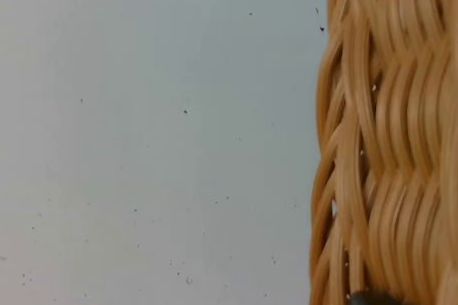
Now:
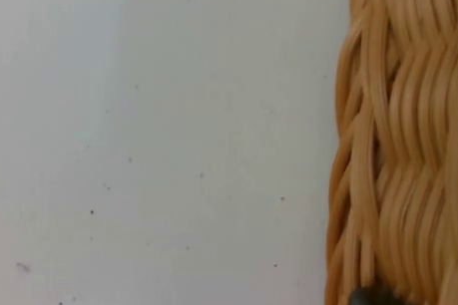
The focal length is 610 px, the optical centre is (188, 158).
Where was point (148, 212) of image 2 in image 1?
[61, 225]
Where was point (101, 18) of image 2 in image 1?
[24, 135]
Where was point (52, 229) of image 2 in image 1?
[14, 238]
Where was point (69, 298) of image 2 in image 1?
[27, 272]
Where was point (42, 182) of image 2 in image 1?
[6, 216]
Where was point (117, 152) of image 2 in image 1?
[41, 197]
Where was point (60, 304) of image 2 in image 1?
[23, 275]
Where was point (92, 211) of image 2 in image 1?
[33, 228]
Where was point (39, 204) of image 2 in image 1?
[6, 227]
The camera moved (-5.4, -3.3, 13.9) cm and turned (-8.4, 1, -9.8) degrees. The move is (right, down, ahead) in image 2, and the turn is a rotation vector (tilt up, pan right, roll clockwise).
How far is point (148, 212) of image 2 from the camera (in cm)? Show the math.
Match in image 1: (61, 225)
Lens distortion: small
Without the rotation = (61, 225) rotated by (8.4, -1, 9.8) degrees = (48, 112)
Shift in x = 48 - 148 = -100 px
Pixels from centre = 48 - 188 = -140 px
Depth = (focal length * move right - pixels from centre * move ahead) / shift = (610 * (-5.4) - (-140) * 13.9) / (-100) = (-3294 - (-1946)) / (-100) = -1348 / (-100) = 13.5 cm
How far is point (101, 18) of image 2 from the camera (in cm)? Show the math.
Match in image 1: (24, 135)
Lens distortion: small
Without the rotation = (24, 135) rotated by (8.4, -1, 9.8) degrees = (23, 15)
Shift in x = 23 - 101 = -78 px
Pixels from centre = 23 - 188 = -165 px
Depth = (focal length * move right - pixels from centre * move ahead) / shift = (610 * (-5.4) - (-165) * 13.9) / (-78) = (-3294 - (-2293.5)) / (-78) = -1000.5 / (-78) = 12.8 cm
